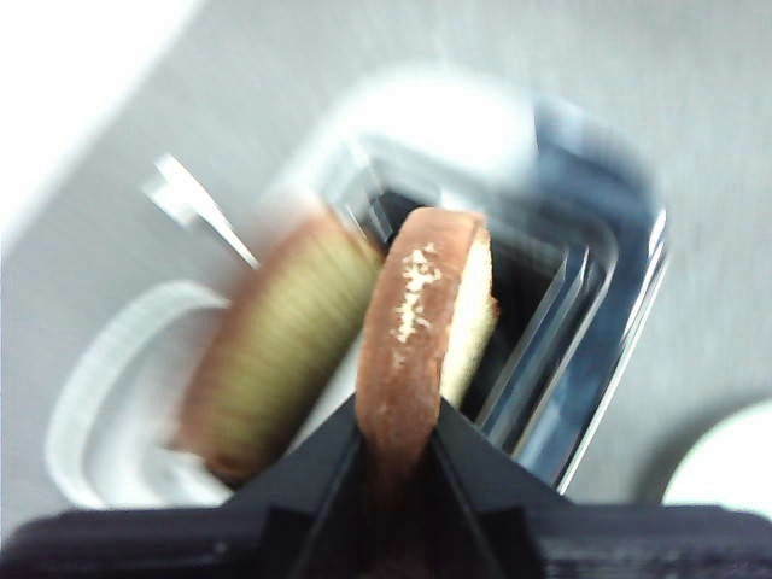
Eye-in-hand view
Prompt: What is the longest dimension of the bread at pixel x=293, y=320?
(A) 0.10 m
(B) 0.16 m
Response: A

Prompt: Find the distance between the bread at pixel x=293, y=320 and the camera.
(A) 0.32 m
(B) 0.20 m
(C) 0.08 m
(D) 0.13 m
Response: B

